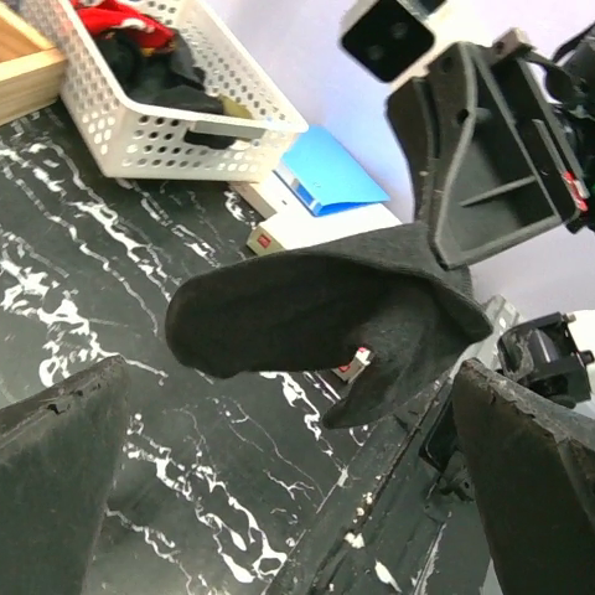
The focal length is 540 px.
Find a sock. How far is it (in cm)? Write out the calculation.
Pixel: (280, 312)
Edge pixels: (309, 248), (349, 426)
Size in pixels = √((349 - 309)² + (426 - 248)²) = 182 px
True size ≈ 7.7 cm
Depth = focal length · true size / size in pixels = 540 · 7.7 / 182 = 22.8 cm
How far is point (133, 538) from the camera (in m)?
0.330
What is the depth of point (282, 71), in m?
0.845
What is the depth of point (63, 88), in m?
0.512
